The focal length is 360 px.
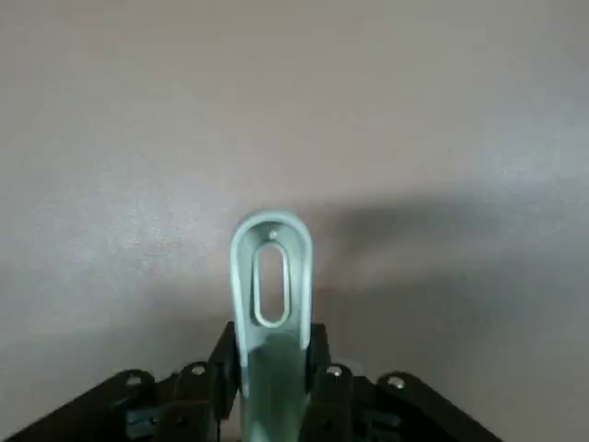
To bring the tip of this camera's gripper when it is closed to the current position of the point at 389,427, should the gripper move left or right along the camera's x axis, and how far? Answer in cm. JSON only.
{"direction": "right", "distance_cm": 3.4}

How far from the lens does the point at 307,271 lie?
0.436ft

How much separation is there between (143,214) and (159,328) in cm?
7.3

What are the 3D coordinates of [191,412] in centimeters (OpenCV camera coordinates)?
(-2.4, 4.3, 8.2)

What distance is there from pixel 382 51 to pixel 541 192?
5.50 inches

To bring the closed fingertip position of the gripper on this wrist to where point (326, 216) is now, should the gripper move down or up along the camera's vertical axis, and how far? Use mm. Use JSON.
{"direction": "up", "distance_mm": 57}

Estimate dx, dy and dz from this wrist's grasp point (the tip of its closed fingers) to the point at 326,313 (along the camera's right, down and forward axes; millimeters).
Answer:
(27, 5, 72)

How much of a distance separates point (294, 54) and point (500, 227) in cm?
17.5

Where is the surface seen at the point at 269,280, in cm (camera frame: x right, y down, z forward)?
(-1.7, 3.4, 22.2)

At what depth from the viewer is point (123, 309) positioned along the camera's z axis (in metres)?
0.225

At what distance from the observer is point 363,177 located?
0.230 meters

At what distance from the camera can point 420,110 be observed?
0.761 feet

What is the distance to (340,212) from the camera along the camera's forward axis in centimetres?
23.0

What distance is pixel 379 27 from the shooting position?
233 mm

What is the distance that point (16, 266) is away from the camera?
0.225 meters

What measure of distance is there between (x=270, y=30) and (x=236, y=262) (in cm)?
17.4

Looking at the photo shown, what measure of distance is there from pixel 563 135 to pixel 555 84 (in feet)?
0.113

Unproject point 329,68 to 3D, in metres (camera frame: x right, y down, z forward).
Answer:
(0.022, -0.103, 0.232)

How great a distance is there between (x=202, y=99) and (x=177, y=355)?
16.4 cm

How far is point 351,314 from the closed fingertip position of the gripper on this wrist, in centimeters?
8.5

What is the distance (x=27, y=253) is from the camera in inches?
8.87

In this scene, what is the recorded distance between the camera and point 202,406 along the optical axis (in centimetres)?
8.6
